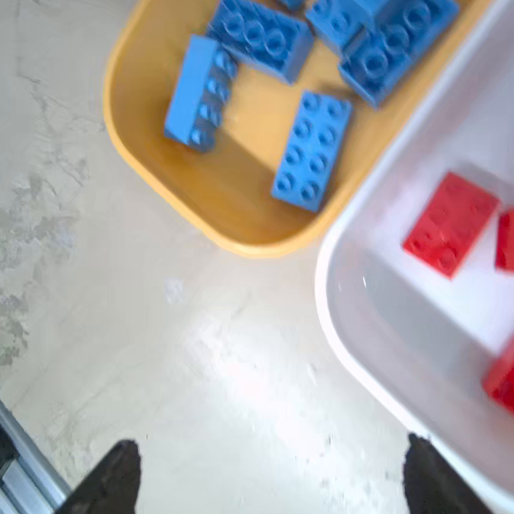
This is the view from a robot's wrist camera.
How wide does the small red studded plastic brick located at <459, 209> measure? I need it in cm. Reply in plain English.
From the image, the width of the small red studded plastic brick located at <459, 209> is estimated at 3.0 cm.
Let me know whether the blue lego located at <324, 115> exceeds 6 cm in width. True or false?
false
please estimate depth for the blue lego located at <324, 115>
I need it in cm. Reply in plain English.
The camera is separated from the blue lego located at <324, 115> by 24.3 cm.
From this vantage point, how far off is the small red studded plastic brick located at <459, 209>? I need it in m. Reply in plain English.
From where the picture was taken, the small red studded plastic brick located at <459, 209> is about 0.219 m away.
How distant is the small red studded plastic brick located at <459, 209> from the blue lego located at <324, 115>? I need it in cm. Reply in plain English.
The actual distance between the blue lego located at <324, 115> and the small red studded plastic brick located at <459, 209> is close to 9.2 cm.
